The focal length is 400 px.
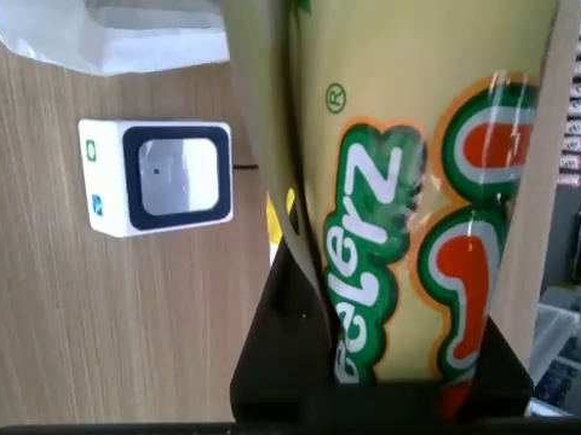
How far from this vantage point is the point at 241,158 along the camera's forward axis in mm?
396

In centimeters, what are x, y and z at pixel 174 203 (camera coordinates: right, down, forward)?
(-10.1, -1.2, 35.2)

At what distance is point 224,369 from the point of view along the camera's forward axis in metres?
0.44

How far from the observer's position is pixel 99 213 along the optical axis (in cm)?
31.5

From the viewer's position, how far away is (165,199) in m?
0.34

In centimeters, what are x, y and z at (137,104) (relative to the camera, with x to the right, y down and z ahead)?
(-12.1, -8.9, 31.8)

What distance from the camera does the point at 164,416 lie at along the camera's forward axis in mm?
404

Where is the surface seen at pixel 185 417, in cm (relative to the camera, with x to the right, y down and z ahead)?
(-11.0, 21.0, 42.0)

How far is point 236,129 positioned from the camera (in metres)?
0.38

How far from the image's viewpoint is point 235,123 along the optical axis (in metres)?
0.38

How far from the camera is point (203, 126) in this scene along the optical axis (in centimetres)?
35.5

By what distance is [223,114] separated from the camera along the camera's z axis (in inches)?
14.58
